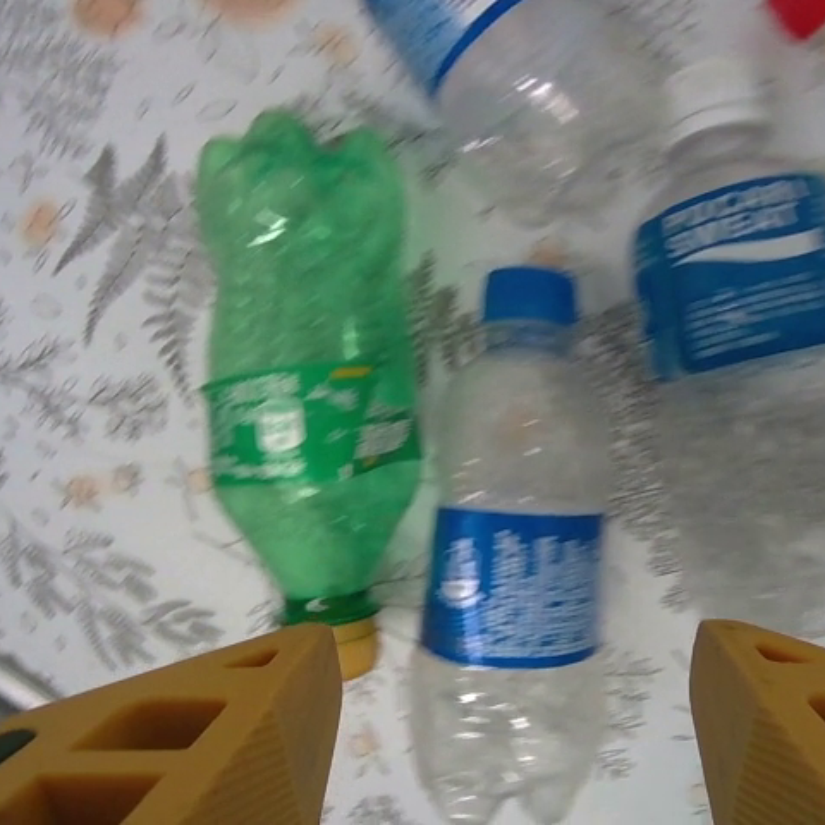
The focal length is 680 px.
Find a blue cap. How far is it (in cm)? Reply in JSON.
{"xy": [530, 296], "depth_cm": 20.4}
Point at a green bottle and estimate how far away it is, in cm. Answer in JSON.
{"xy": [305, 361], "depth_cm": 18.5}
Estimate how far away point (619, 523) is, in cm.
23.4
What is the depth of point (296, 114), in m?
0.239
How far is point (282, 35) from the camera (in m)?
0.241
